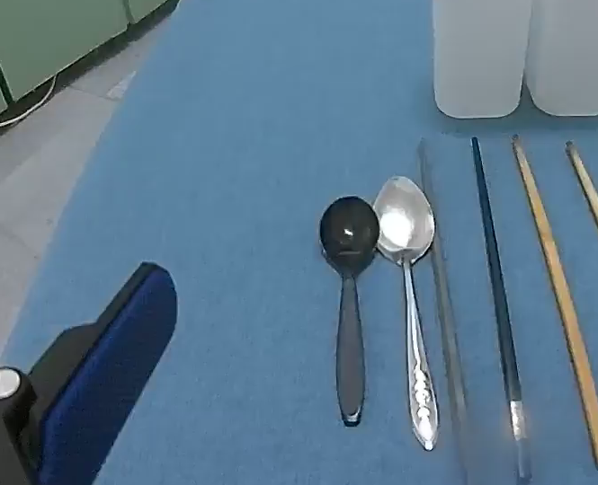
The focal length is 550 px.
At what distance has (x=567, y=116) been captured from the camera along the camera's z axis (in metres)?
0.374

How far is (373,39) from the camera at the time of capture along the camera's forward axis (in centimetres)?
48.2

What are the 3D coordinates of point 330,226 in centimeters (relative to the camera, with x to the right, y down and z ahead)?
(1.8, -0.9, 32.0)

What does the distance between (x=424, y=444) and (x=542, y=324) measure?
90mm

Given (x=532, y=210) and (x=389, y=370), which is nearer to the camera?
(x=389, y=370)

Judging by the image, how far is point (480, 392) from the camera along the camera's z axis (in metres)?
0.252

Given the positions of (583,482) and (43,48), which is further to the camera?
(43,48)

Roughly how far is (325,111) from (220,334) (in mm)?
201

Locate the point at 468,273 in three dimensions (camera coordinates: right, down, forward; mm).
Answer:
(93, 19, 300)

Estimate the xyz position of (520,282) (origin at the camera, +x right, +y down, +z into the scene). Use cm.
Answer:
(12.0, 2.5, 28.9)

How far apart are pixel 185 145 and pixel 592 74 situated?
30.7 cm

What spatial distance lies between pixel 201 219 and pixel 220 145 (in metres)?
0.074

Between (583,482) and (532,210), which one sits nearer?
(583,482)

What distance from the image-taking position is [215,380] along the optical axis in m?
0.280

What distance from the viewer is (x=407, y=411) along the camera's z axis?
25.3 centimetres

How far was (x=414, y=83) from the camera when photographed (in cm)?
42.6

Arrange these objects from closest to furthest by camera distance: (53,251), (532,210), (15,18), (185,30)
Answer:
(532,210) → (53,251) → (185,30) → (15,18)

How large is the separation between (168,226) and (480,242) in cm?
19.6

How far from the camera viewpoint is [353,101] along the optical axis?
422mm

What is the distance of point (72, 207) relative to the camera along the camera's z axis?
38.2cm

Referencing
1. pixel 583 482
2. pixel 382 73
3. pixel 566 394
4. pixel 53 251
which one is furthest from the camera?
pixel 382 73

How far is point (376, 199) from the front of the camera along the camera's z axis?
333 mm

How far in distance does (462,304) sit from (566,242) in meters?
0.078
